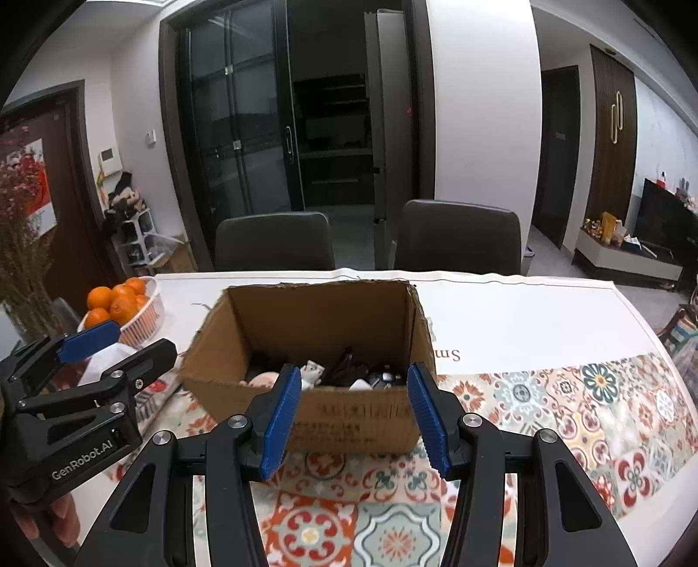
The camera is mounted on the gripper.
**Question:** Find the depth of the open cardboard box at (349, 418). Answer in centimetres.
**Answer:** 21.5 centimetres

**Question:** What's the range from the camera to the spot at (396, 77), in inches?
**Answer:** 41.5 inches

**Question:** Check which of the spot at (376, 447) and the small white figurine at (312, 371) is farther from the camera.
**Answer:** The small white figurine at (312, 371)

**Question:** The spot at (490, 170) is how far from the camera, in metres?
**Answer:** 1.106 metres

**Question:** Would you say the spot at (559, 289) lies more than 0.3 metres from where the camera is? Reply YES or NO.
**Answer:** YES

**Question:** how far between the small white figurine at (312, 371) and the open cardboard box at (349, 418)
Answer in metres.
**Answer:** 0.116 metres

